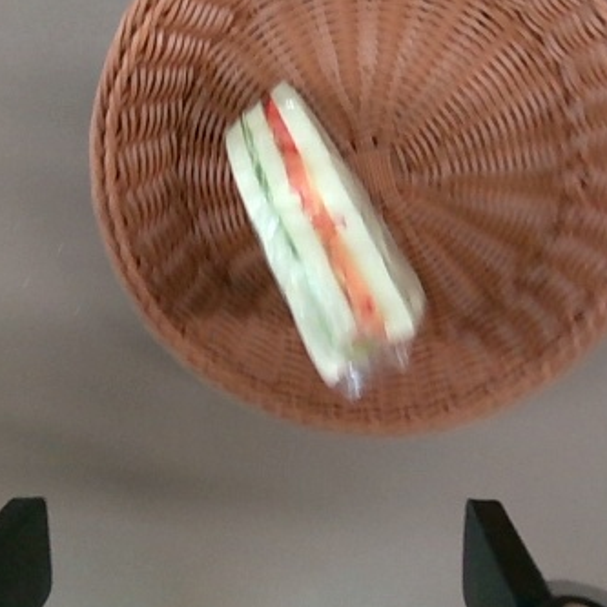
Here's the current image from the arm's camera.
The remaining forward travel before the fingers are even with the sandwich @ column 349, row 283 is 16.3 cm.
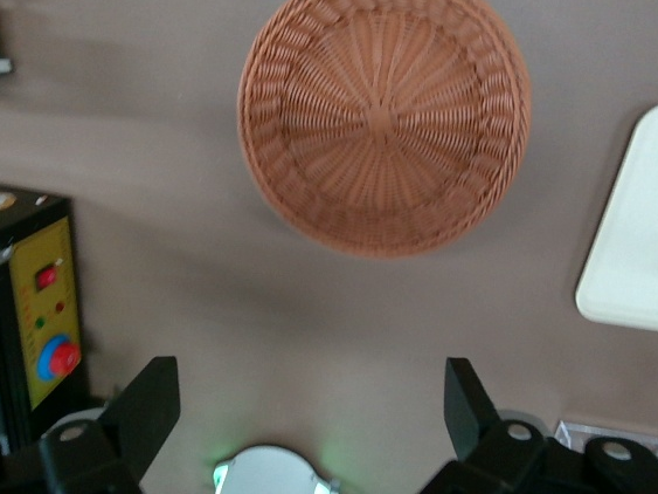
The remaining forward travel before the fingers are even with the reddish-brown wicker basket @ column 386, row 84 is 34.7 cm.
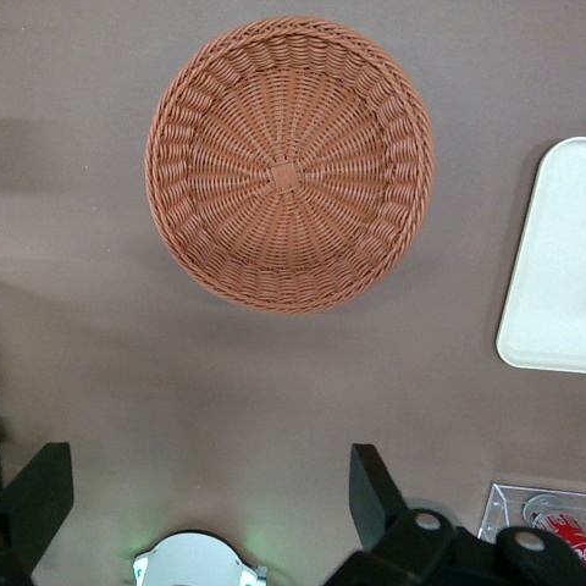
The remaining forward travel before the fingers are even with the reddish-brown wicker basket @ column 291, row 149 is 38.2 cm.
